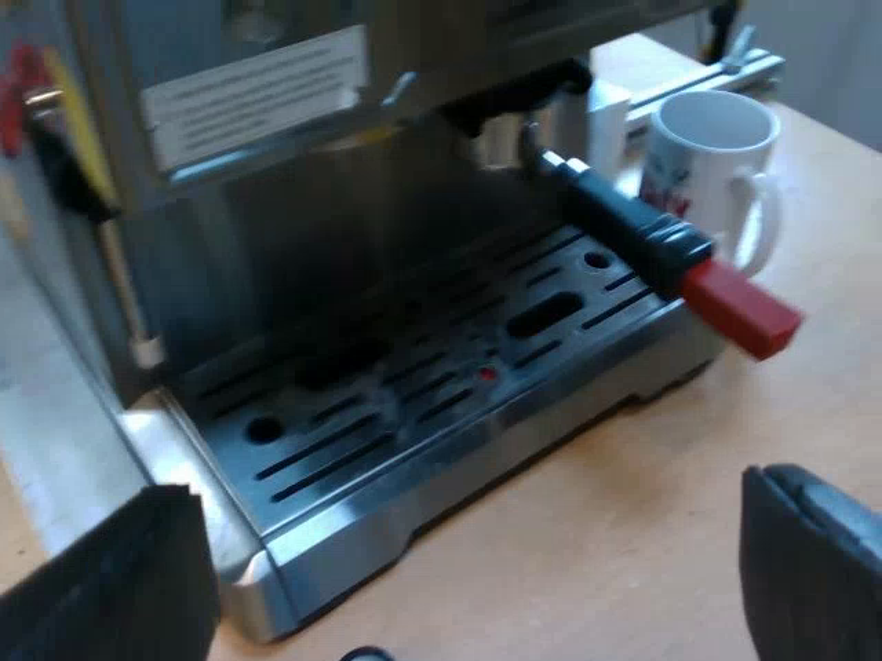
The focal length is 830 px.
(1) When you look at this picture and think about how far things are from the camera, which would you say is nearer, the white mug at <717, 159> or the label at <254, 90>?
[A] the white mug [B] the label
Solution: B
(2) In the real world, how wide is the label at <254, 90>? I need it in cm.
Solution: 2.4 cm
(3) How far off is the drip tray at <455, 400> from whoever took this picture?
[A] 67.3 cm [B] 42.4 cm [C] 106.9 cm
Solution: B
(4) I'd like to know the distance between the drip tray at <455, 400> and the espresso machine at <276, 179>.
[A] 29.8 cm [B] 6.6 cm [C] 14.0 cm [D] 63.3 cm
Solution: C
